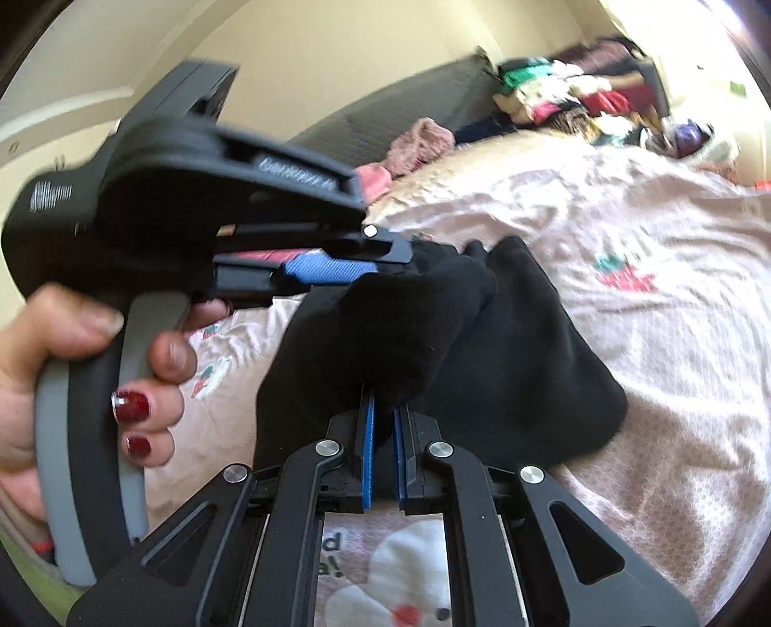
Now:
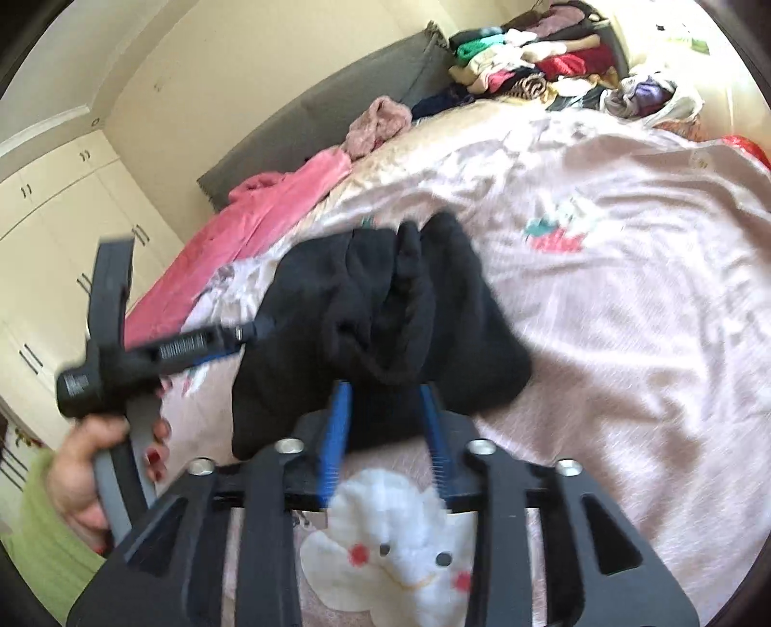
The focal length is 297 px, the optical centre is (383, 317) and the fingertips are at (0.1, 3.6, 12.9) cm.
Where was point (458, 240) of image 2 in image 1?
[531, 268]
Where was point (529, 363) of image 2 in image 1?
[625, 408]
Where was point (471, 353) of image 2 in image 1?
[560, 395]
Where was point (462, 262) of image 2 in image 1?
[541, 292]
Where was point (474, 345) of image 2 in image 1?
[564, 385]
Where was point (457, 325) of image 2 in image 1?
[543, 362]
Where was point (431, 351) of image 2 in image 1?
[513, 385]
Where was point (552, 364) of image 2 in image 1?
[644, 410]
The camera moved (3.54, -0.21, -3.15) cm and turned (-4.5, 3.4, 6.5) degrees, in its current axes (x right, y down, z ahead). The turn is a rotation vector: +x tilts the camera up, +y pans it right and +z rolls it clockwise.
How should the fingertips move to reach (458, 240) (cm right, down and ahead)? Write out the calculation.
Same point in image 1: (531, 268)
Lens distortion: too large to triangulate
Depth by eye ≈ 25.1 cm
Right of the camera ≈ 6.6 cm
Down from the camera ≈ -6.8 cm
From the fingertips = (right, down, depth) − fingertips = (6.6, -6.8, 25.1) − (0.1, 3.6, 12.9) = (6.5, -10.4, 12.2) cm
Between the fingers? no
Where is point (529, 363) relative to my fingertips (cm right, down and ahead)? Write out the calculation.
Same point in image 1: (625, 408)
Lens distortion: too large to triangulate
Depth by eye ≈ 14.3 cm
Right of the camera ≈ 7.8 cm
Down from the camera ≈ 2.5 cm
From the fingertips = (right, down, depth) − fingertips = (7.8, 2.5, 14.3) − (0.1, 3.6, 12.9) = (7.7, -1.1, 1.4) cm
Between the fingers? no
